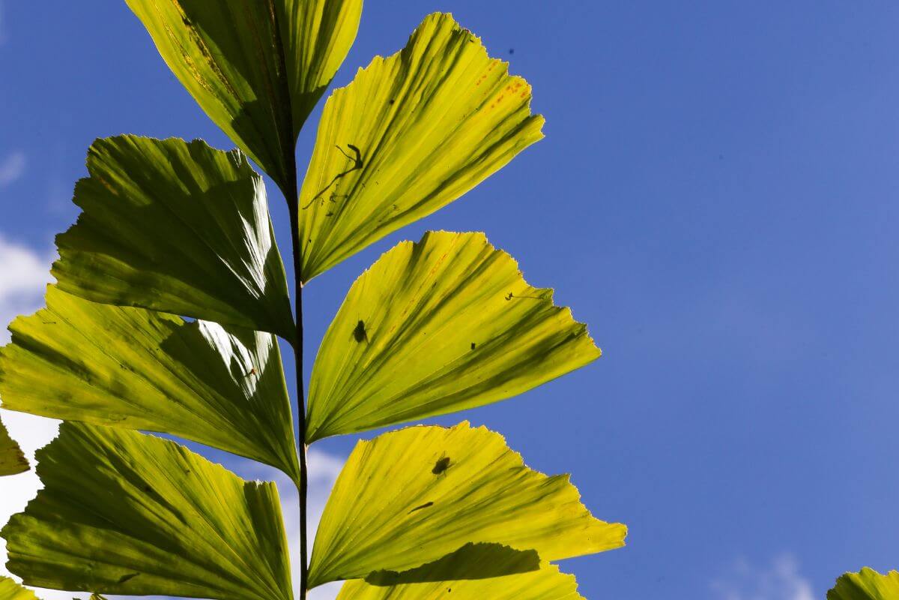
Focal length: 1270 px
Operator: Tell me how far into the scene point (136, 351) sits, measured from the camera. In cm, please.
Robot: 72.2 cm
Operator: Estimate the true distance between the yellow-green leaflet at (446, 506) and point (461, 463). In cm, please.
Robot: 2.8 cm
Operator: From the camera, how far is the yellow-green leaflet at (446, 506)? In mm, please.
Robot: 725 mm
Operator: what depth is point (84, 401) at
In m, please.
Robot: 0.712 m
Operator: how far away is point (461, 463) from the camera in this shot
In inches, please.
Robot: 28.3 in
